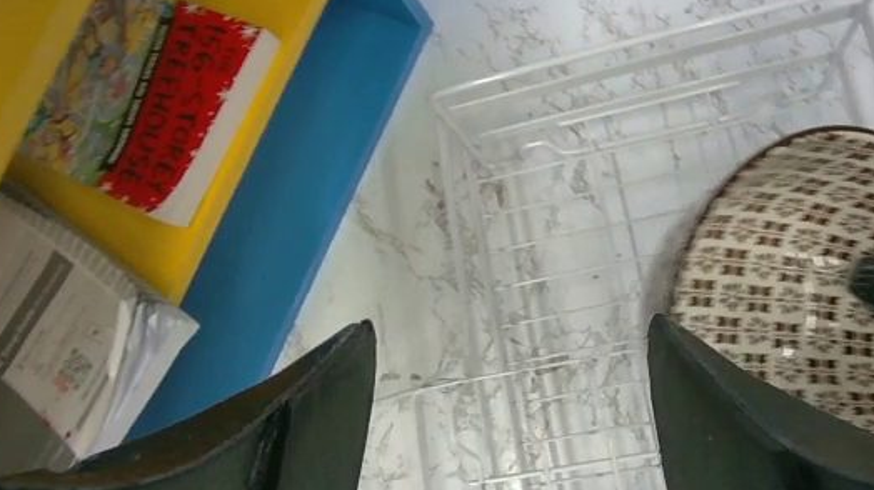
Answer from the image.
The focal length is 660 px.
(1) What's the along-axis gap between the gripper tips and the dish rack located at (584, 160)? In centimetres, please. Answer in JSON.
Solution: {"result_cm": 29.3}
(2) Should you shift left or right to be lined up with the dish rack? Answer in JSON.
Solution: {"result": "right"}
